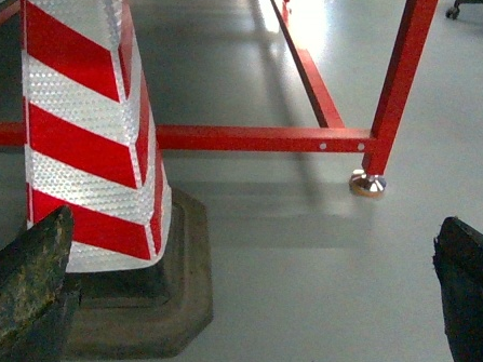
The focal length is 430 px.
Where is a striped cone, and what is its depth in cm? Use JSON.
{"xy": [93, 156], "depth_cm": 58.9}
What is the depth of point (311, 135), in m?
0.93
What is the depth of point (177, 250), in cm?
78.8
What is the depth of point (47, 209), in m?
0.62
